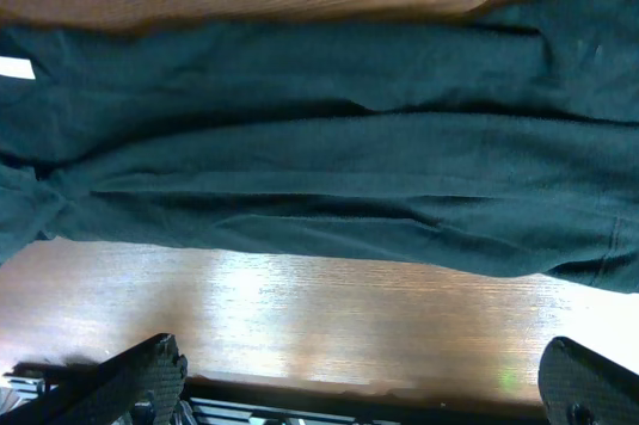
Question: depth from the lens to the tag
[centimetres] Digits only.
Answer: 30.4

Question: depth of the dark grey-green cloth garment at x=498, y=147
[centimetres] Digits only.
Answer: 23.1

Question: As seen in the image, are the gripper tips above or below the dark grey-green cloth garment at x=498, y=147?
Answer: below

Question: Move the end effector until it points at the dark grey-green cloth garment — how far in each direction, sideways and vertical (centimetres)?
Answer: right by 8.1; up by 1.1

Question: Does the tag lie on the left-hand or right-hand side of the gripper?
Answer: left

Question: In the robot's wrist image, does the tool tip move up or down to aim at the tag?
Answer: up

